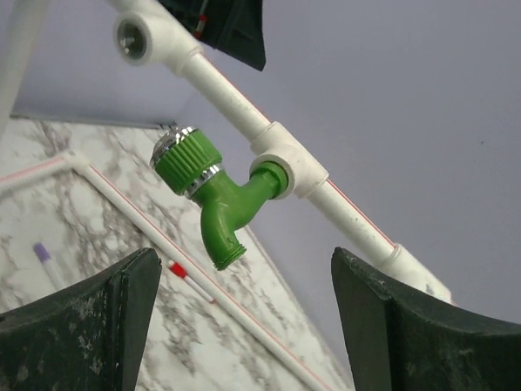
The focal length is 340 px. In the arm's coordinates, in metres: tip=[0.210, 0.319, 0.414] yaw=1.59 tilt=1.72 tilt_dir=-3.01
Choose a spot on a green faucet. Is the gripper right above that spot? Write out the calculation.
Green faucet: pixel (186, 160)
Where the gripper would land: below the image
Error right in the image ≈ -0.033 m
Error up in the image ≈ 0.067 m
Image right, in the arm's axes = (cos(yaw), sin(yaw)) = (cos(1.59), sin(1.59)) = (-0.019, 1.000)
Image up, in the arm's axes = (-sin(yaw), cos(yaw)) = (-1.000, -0.019)
Move = error right × image right + error up × image up = -0.033 × (-0.019, 1.000) + 0.067 × (-1.000, -0.019) = (-0.066, -0.034) m
Target = tip + move = (0.210, 0.319) + (-0.066, -0.034) = (0.144, 0.285) m
Distance to move = √((-0.066)² + (-0.034)²) = 0.074 m
Lined up (within 0.02 m)? 0.074 ≥ 0.02, so no
